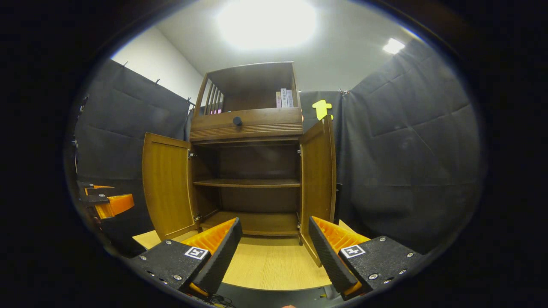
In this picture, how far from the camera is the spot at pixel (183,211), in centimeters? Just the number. 51.8
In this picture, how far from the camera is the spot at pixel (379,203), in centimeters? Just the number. 67.4
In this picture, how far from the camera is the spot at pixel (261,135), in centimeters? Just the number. 60.2
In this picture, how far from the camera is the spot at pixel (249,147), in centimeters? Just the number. 97.3
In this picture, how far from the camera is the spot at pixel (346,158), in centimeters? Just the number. 115.8
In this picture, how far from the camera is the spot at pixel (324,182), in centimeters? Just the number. 34.5
